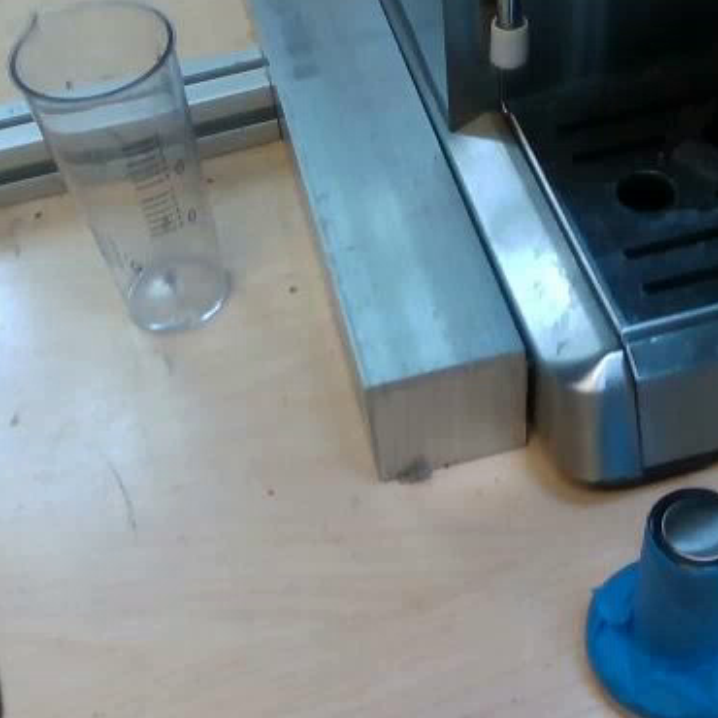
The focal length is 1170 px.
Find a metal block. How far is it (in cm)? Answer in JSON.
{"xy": [379, 233], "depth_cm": 39.6}
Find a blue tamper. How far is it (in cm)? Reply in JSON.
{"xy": [684, 612], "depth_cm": 30.0}
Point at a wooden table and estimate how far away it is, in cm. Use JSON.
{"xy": [204, 524], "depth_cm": 39.1}
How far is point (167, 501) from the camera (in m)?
0.399
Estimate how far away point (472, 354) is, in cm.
35.8
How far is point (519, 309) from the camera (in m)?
0.367
